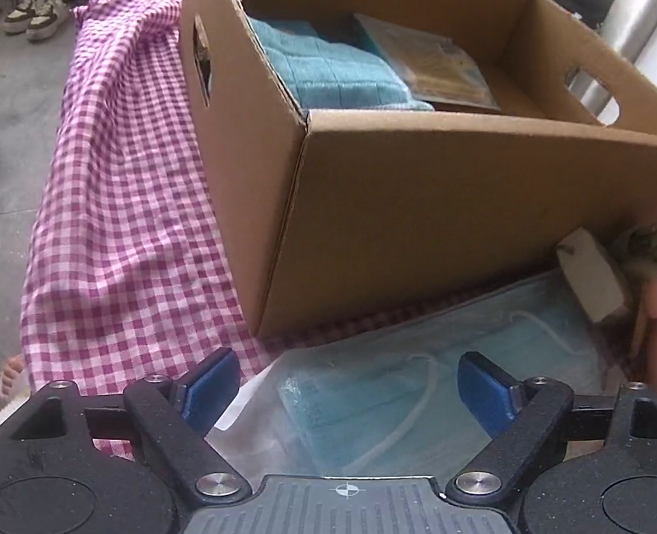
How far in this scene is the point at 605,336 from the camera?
9.58 inches

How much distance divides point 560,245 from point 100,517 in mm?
252

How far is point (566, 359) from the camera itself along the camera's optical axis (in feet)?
0.713

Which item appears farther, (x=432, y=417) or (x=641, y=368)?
(x=641, y=368)

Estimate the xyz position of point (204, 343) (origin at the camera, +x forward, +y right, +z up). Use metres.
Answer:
(0.185, -0.054, -0.033)

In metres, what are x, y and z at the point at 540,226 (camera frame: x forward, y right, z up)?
(0.202, 0.106, 0.020)

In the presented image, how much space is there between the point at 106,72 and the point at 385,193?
206mm

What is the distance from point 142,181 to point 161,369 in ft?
0.365

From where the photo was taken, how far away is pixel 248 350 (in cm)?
18.9

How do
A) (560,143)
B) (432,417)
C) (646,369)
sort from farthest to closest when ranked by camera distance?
(646,369), (432,417), (560,143)

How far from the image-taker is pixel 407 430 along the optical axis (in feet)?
0.574

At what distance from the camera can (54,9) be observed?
1.063 metres

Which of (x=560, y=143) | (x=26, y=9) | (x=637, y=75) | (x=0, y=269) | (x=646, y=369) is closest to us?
(x=560, y=143)

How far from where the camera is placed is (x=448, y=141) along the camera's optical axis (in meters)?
0.124

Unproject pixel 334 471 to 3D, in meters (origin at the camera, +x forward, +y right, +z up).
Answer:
(0.158, 0.001, -0.080)

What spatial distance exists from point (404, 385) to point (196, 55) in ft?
0.712

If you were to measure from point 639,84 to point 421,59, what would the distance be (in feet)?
0.692

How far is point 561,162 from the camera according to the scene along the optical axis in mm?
157

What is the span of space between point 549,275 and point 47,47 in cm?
148.0

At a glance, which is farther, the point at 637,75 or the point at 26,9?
the point at 26,9

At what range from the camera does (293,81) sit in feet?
0.810

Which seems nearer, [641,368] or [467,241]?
[467,241]

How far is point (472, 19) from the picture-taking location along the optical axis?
395 mm
